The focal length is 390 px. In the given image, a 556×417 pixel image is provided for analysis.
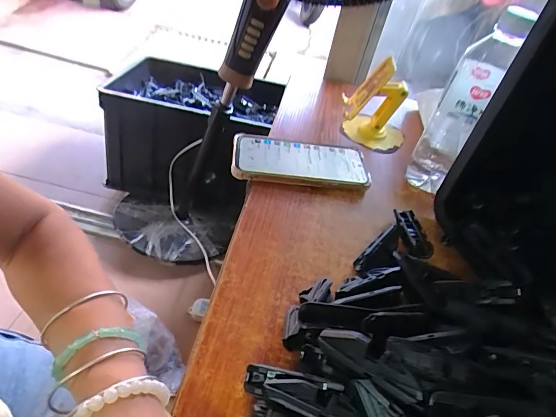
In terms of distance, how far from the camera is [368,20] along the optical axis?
0.621m

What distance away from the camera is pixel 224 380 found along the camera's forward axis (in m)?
0.279

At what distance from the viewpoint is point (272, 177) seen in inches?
17.62

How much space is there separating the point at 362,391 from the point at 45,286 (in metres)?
0.226

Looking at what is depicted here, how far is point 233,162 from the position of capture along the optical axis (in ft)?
1.478

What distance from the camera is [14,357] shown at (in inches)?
14.67

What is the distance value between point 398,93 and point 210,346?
418 mm

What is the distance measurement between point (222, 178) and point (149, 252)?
0.350 m

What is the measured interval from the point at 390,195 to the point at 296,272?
0.182 m

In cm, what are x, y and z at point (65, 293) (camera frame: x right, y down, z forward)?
(-14.6, 5.9, 26.6)

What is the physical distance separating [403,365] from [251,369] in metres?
0.104

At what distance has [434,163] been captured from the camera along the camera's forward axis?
0.503 meters

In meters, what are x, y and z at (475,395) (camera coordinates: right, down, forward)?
(0.127, 0.120, 0.248)

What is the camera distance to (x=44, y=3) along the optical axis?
227.4cm

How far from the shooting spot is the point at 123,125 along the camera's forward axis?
1039 millimetres

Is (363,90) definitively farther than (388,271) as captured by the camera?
Yes

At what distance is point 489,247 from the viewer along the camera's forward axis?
388 mm

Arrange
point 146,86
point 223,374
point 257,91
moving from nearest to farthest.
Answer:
1. point 223,374
2. point 146,86
3. point 257,91

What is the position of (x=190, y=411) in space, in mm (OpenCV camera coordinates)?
(-59, 138, 262)

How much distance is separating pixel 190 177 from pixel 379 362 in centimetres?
92.0

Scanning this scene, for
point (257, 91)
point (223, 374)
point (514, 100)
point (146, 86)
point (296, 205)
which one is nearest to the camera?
point (223, 374)

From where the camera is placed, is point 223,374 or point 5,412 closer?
point 223,374

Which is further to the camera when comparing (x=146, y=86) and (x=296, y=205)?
(x=146, y=86)
